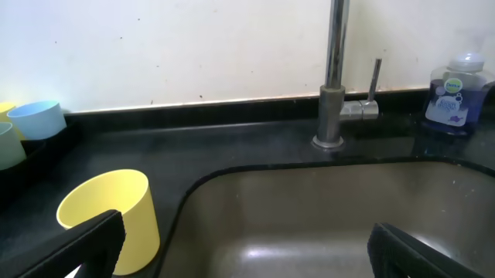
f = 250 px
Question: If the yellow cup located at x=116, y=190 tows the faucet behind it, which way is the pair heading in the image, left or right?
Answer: left

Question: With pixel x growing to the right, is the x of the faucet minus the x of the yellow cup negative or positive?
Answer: positive

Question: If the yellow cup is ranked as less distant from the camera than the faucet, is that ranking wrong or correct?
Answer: correct

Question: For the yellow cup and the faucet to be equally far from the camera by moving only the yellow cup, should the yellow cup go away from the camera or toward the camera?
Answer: away from the camera

